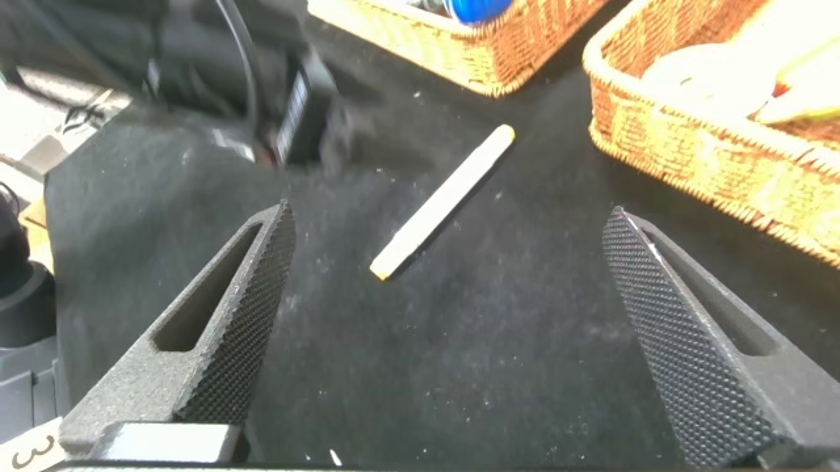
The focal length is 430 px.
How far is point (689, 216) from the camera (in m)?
0.253
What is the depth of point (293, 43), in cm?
22.2
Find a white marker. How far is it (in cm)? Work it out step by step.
Pixel: (470, 171)
Endpoints: (375, 274), (511, 128)
Apparent span = √((511 - 375)² + (274 - 128)²) = 200 px
Physical span ≈ 15.5 cm
Distance = focal length × physical span / apparent span = 430 × 15.5 / 200 = 33.3 cm
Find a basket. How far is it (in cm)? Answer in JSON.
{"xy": [488, 57], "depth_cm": 33.7}
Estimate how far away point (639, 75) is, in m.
0.296
